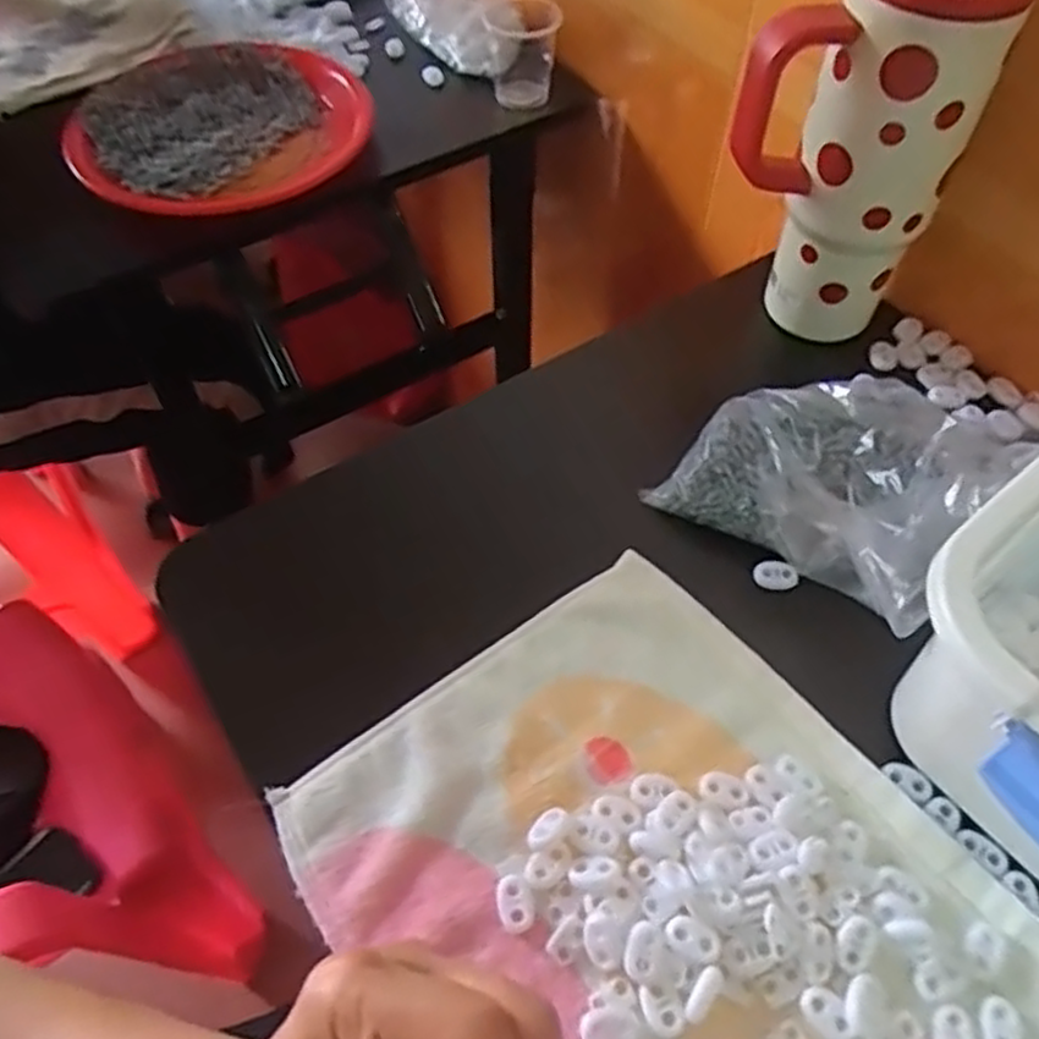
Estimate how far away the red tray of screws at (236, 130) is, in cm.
68.2
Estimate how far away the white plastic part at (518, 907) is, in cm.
35.4
